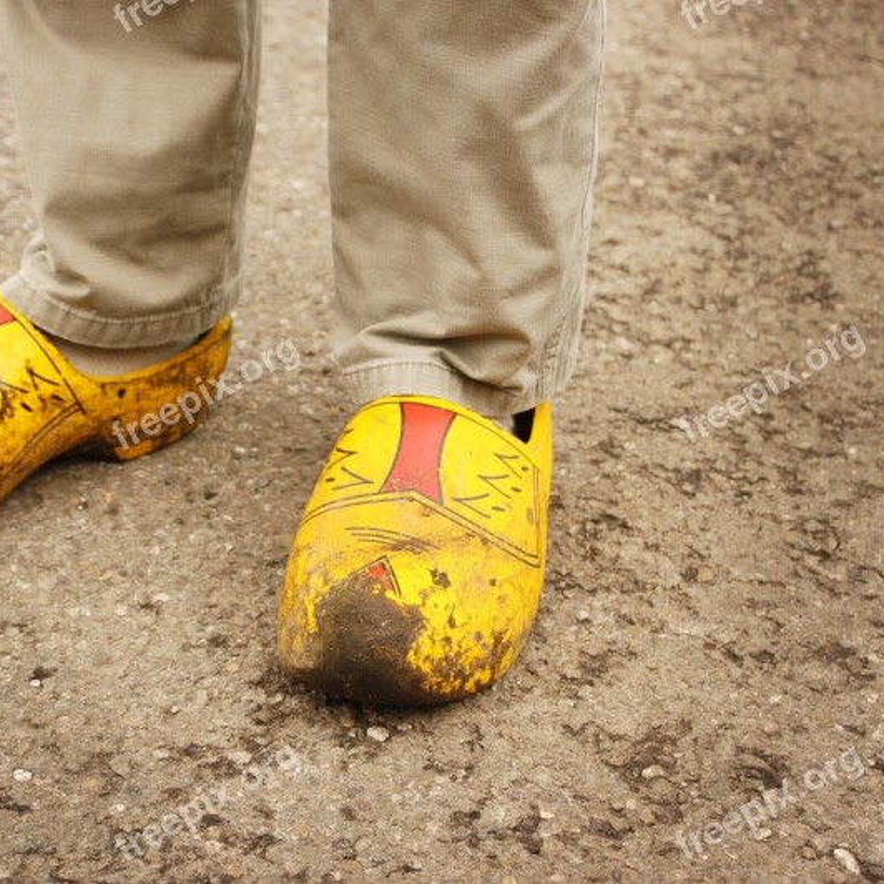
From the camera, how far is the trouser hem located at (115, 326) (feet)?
4.0
